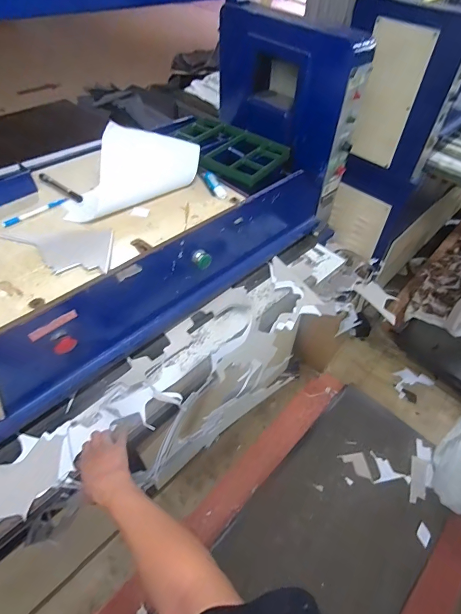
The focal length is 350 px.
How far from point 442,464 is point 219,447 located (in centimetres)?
100.5

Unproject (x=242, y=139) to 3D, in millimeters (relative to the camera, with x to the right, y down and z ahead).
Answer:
(38, -505, 1052)

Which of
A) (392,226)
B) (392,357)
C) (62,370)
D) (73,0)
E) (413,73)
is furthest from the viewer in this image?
(392,357)

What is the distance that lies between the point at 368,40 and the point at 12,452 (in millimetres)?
1195

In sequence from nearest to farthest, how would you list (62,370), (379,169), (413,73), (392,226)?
(62,370) < (413,73) < (379,169) < (392,226)

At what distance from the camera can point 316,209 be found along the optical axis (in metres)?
1.120

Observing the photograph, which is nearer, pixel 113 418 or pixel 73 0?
pixel 113 418

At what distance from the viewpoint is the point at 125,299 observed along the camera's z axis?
730 mm

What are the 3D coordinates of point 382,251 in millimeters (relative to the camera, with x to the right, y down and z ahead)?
(814, -298, 1828)

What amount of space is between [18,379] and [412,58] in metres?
1.626

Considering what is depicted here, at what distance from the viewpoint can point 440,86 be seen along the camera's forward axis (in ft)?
4.091

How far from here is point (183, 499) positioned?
1.634m

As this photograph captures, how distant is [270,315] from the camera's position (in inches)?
37.55

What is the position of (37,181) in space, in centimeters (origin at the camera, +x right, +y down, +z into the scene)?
(-45.0, -29.6, 85.7)

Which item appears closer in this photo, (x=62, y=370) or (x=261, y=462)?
(x=62, y=370)

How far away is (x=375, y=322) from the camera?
2.242 m

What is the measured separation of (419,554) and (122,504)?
136.2cm

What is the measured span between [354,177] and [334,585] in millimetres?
1738

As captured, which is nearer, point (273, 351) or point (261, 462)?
point (273, 351)

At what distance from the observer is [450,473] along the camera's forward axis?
1379 millimetres

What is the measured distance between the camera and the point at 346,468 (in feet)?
4.936

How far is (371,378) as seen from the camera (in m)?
1.975

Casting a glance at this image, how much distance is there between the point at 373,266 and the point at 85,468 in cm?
165.3
